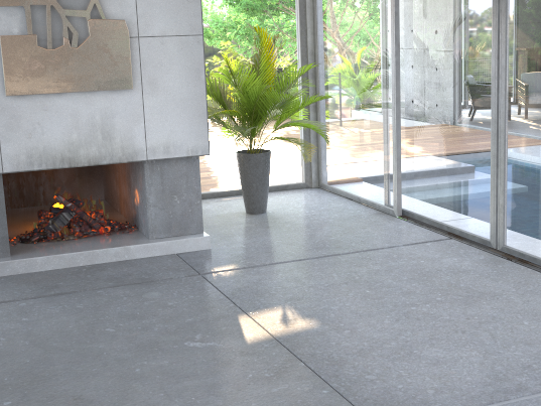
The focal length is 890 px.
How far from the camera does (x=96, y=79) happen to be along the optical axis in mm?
6734

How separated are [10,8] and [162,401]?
342 cm

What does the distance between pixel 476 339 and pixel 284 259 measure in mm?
2199

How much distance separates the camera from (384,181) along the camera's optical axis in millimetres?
8382

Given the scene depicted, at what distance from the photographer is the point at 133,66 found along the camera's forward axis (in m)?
6.85

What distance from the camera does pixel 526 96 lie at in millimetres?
6335

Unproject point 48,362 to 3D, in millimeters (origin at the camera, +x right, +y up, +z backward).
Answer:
(-1211, -873, -4972)

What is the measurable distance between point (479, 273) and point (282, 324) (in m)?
1.68

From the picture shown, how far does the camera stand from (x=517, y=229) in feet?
21.7

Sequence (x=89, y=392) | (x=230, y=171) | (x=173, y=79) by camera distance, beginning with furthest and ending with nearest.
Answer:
(x=230, y=171), (x=173, y=79), (x=89, y=392)

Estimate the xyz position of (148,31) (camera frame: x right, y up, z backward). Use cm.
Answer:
(-92, 130, -685)

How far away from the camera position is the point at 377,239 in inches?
291

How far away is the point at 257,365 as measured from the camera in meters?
4.77

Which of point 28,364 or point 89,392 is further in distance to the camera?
point 28,364

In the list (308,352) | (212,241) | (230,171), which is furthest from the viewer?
(230,171)

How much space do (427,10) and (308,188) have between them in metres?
2.88

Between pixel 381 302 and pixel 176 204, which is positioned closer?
pixel 381 302

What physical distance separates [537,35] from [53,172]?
4875 mm

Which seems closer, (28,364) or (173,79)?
(28,364)

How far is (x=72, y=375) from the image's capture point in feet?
15.6

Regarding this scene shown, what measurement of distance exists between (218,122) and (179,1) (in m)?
1.95

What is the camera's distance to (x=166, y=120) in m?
7.02

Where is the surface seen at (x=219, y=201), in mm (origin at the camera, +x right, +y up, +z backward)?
(-526, 10, -9266)
